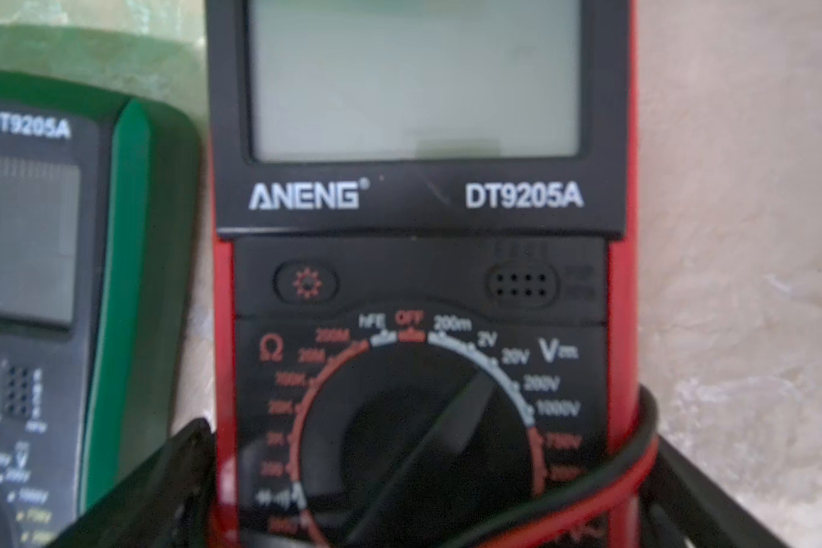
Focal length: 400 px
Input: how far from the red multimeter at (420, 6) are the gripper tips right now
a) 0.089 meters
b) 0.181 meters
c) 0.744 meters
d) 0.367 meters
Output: a
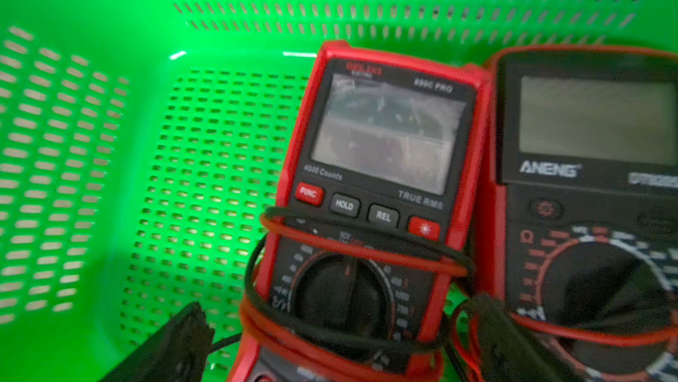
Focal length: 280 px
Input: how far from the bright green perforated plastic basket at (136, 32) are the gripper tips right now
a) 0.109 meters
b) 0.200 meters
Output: b
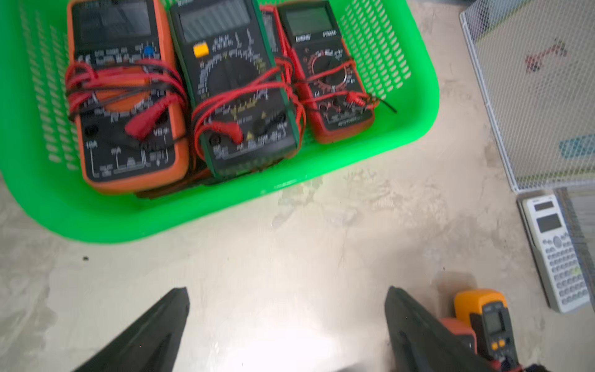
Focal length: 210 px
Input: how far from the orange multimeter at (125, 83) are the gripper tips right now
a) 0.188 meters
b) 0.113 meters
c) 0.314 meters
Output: a
